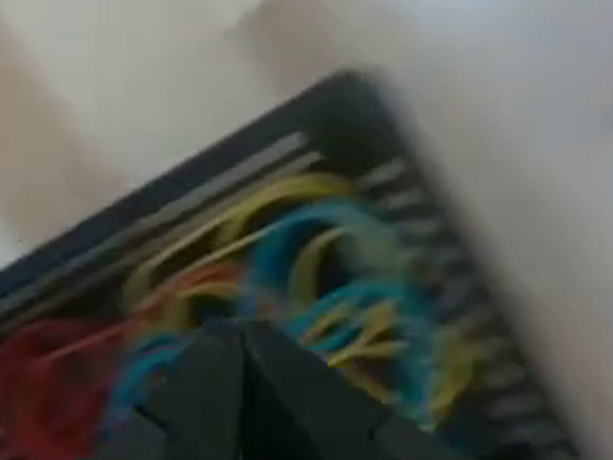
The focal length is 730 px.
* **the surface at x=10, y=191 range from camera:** 8 inches
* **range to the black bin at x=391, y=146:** 6 inches
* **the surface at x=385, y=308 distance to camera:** 8 inches
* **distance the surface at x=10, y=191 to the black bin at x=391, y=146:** 5 inches
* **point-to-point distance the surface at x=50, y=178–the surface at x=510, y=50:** 5 inches
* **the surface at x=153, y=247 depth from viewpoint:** 8 inches
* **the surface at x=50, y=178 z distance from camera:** 8 inches
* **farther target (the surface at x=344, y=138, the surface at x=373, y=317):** the surface at x=373, y=317
